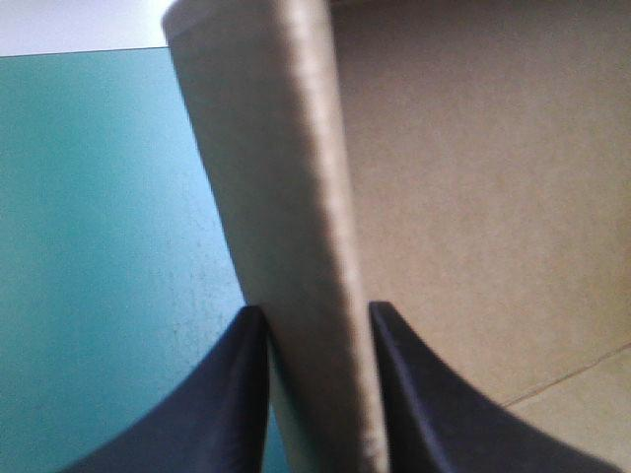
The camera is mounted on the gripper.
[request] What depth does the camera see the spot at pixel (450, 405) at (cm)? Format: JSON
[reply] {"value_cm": 7.4}
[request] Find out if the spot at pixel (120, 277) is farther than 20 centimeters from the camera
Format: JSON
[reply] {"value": true}
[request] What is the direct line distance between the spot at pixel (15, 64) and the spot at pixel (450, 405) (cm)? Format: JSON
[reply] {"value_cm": 59.5}
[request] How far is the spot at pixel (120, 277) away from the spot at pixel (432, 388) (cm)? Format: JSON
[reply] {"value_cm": 39.9}
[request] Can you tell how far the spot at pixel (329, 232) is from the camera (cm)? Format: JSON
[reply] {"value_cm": 7.8}
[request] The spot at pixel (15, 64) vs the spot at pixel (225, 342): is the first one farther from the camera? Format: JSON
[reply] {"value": true}
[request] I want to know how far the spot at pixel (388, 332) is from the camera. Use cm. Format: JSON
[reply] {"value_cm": 9.8}
